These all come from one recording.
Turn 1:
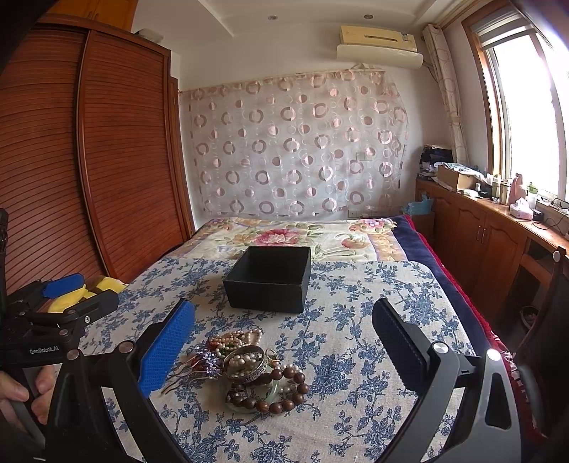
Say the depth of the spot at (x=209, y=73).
about 1.81 meters

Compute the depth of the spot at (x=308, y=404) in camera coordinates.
about 0.19 meters

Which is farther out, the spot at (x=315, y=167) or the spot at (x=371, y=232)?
the spot at (x=315, y=167)

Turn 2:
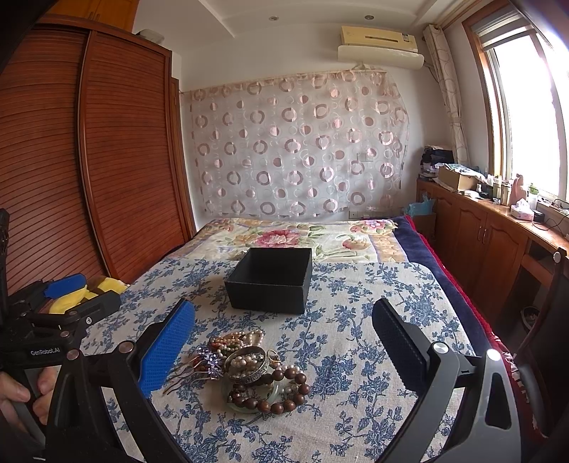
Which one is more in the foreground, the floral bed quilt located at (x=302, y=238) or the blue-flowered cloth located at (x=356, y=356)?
the blue-flowered cloth

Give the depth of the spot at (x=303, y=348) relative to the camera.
about 0.27 meters

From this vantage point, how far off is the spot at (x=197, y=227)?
about 2.51 meters

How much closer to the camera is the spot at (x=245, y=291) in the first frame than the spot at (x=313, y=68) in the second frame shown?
1.34 meters

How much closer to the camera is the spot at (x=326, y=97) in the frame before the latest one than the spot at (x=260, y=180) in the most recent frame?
0.43 meters

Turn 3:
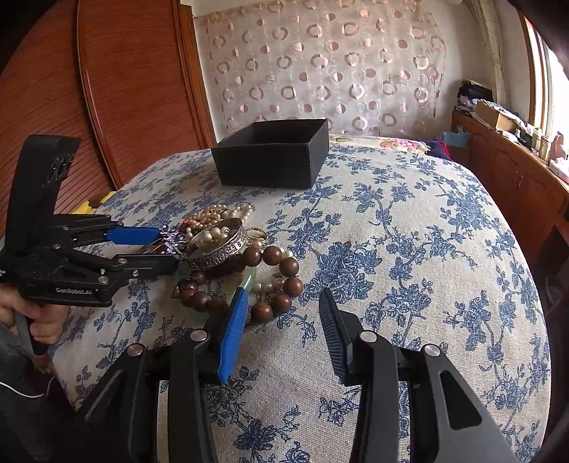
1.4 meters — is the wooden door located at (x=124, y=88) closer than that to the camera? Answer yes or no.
yes

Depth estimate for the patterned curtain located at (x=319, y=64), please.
about 1.48 meters

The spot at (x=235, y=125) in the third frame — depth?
about 2.10 meters

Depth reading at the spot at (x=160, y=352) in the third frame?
about 0.07 meters

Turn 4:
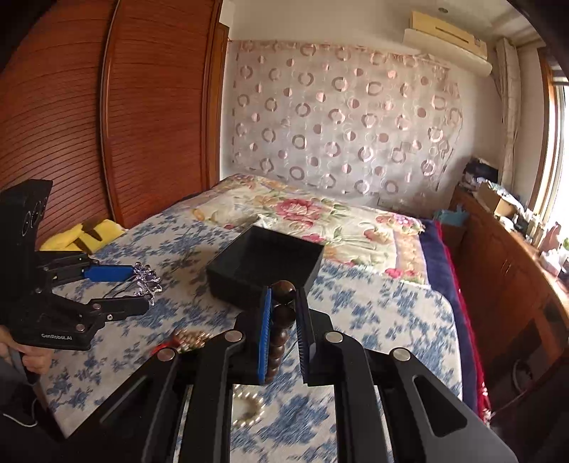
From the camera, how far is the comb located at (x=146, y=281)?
about 0.18 meters

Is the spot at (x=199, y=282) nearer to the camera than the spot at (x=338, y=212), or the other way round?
the spot at (x=199, y=282)

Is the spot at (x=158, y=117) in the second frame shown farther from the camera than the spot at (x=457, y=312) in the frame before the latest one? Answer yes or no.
yes

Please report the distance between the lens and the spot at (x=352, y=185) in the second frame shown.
about 2.08 meters

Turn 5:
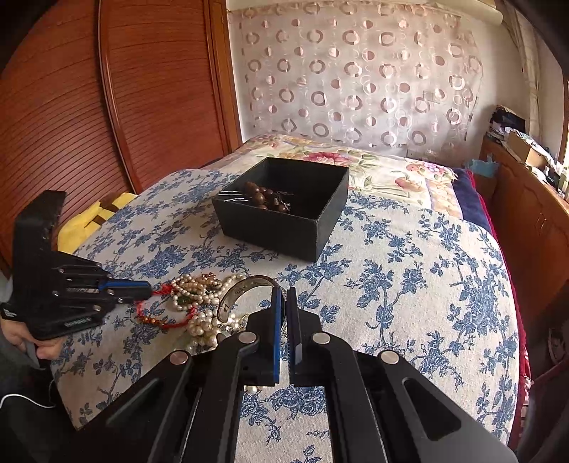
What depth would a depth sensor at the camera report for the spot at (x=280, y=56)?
about 1.53 meters

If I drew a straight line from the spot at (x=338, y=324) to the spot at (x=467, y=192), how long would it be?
about 1.16 meters

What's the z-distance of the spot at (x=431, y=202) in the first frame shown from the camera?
about 1.60 meters

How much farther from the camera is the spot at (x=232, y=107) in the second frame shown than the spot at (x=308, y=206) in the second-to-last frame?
0.64 meters

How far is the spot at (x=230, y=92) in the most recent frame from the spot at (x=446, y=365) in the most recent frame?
about 2.46 meters

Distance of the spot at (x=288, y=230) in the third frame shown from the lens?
about 0.20 meters

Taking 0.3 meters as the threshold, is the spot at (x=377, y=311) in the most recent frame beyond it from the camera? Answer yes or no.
no

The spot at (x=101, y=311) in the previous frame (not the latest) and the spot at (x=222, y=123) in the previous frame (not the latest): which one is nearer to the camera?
the spot at (x=101, y=311) in the previous frame (not the latest)

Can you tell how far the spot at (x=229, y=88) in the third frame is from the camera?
about 1.82 meters

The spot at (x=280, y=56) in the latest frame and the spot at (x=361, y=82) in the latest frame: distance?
about 0.80 meters

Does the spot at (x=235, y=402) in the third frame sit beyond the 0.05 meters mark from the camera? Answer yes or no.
yes

